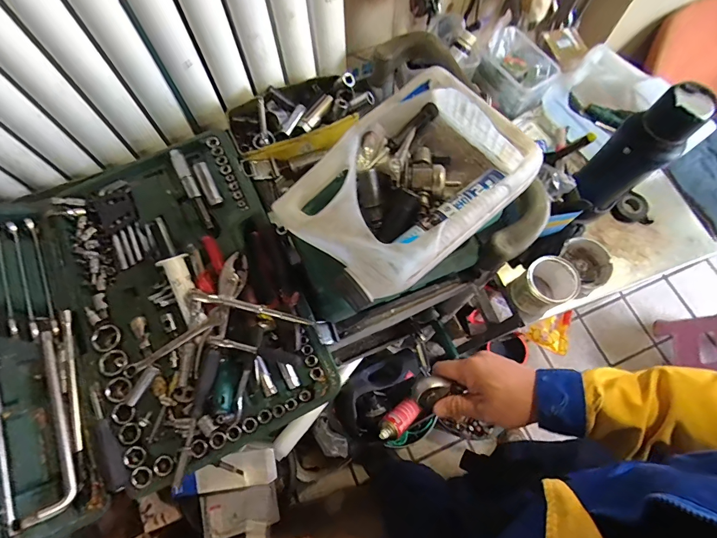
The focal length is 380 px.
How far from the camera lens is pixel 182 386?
0.57 m

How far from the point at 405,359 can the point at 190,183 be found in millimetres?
769

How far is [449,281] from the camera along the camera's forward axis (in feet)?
2.22

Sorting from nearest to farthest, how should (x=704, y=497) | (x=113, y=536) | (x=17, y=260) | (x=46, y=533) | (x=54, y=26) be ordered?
(x=704, y=497), (x=46, y=533), (x=54, y=26), (x=17, y=260), (x=113, y=536)

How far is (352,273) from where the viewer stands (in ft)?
1.51

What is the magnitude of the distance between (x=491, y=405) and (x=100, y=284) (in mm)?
634

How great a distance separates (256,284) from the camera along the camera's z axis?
2.004 ft

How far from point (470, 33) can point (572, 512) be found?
808 millimetres

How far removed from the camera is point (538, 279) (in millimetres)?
700

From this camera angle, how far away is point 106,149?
0.77 m

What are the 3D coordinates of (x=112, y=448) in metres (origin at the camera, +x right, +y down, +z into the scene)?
(-0.351, 0.255, 0.541)

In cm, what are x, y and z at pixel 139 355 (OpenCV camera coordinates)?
(-34.2, 13.5, 59.4)

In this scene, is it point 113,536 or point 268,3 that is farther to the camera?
point 113,536

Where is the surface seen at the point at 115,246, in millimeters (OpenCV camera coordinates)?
(-421, -39, 658)

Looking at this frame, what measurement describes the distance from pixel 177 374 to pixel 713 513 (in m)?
0.59

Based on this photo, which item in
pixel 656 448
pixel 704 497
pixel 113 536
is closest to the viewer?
pixel 704 497

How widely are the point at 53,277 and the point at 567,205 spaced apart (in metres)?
0.87

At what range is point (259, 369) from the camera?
0.58m

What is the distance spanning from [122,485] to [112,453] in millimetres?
46

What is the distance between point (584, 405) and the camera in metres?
0.39

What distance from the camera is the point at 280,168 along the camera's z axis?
2.443 ft

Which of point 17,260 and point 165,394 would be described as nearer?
point 165,394
